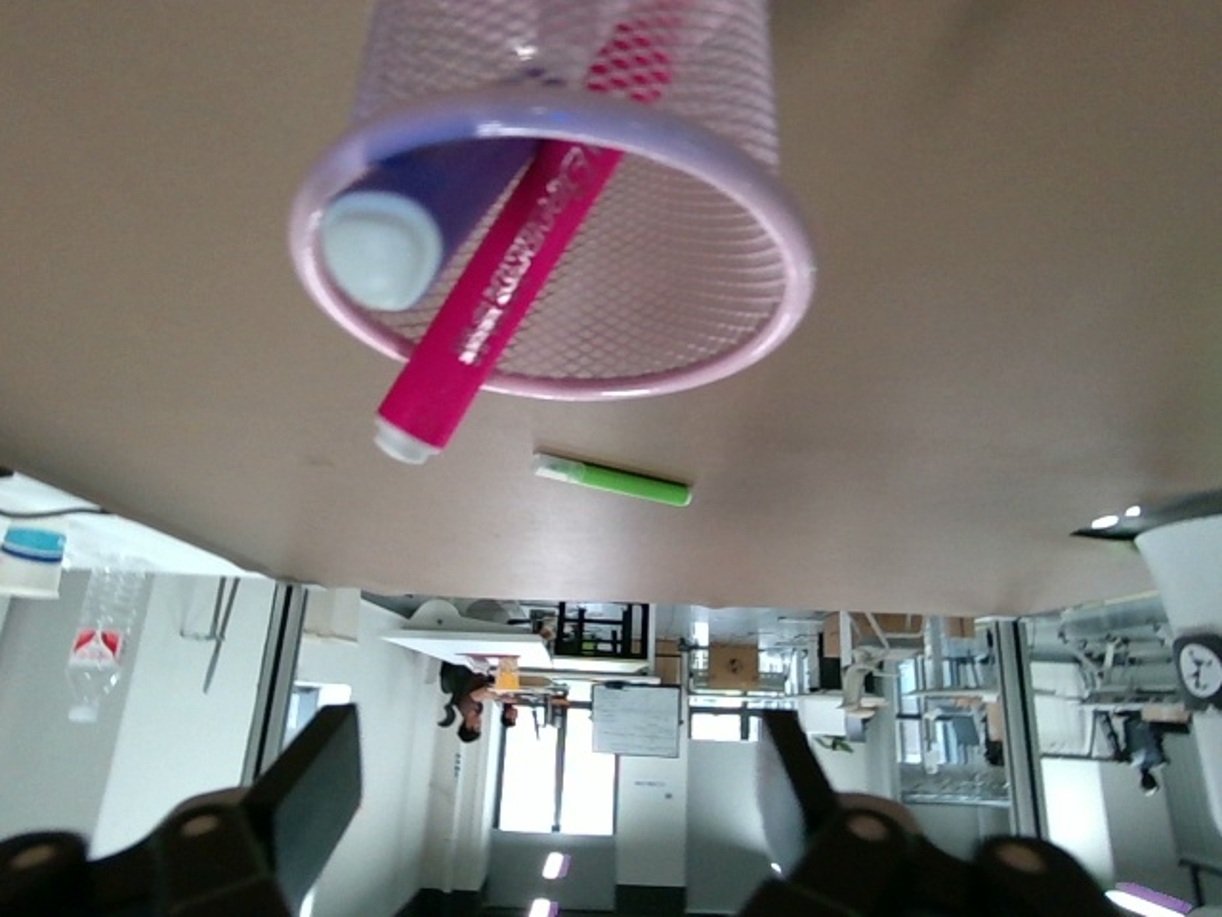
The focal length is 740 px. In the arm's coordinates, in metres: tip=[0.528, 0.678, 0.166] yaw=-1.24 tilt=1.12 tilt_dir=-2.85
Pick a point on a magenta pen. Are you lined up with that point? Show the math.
Magenta pen: pixel (501, 285)
Spot straight below the gripper: (613, 123)
Gap right in the image ≈ -0.016 m
Gap up in the image ≈ 0.052 m (as if seen from straight overhead; perspective puts the point's pixel below the landing spot)
Image right, in the arm's axes = (cos(yaw), sin(yaw)) = (cos(-1.24), sin(-1.24)) = (0.325, -0.946)
Image up, in the arm's axes = (-sin(yaw), cos(yaw)) = (0.946, 0.325)
Move = gap right × image right + gap up × image up = -0.016 × (0.325, -0.946) + 0.052 × (0.946, 0.325) = (0.044, 0.032) m
New position = tip + move = (0.528, 0.678) + (0.044, 0.032) = (0.572, 0.710) m
Length of the move = √(0.044² + 0.032²) = 0.054 m
Lined up (within 0.02 m)? 0.054 ≥ 0.02, so no
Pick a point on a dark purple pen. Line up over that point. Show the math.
Dark purple pen: pixel (409, 220)
Spot straight below the gripper: (613, 123)
Gap right in the image ≈ -0.026 m
Gap up in the image ≈ 0.080 m (as if seen from straight overhead; perspective puts the point's pixel below the landing spot)
Image right, in the arm's axes = (cos(yaw), sin(yaw)) = (cos(-1.24), sin(-1.24)) = (0.325, -0.946)
Image up, in the arm's axes = (-sin(yaw), cos(yaw)) = (0.946, 0.325)
Move = gap right × image right + gap up × image up = -0.026 × (0.325, -0.946) + 0.080 × (0.946, 0.325) = (0.067, 0.051) m
New position = tip + move = (0.528, 0.678) + (0.067, 0.051) = (0.595, 0.729) m
Length of the move = √(0.067² + 0.051²) = 0.084 m
Lined up before moving (within 0.02 m)? 0.084 ≥ 0.02, so no
